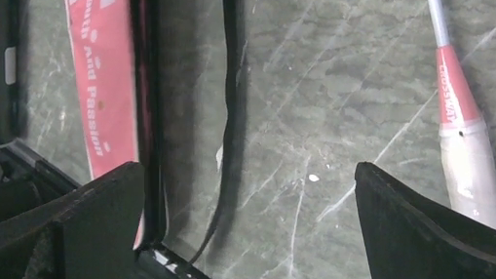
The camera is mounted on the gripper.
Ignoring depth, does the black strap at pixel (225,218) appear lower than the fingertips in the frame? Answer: Yes.
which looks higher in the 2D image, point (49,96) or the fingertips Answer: Point (49,96) is higher in the 2D image.
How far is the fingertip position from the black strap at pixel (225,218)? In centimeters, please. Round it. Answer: Looks like 23 cm.
